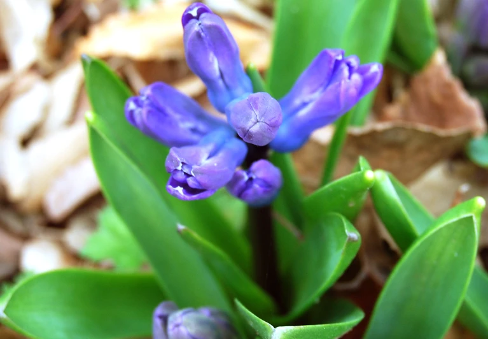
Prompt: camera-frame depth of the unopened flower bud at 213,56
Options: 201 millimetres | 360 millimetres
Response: 201 millimetres

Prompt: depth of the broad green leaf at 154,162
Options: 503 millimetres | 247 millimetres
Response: 247 millimetres

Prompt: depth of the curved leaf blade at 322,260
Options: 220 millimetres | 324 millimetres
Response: 220 millimetres

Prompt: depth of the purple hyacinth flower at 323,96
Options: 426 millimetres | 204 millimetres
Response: 204 millimetres

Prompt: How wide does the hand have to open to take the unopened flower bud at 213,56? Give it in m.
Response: 0.013 metres

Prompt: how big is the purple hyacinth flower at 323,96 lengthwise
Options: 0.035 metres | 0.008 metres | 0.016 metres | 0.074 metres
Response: 0.035 metres

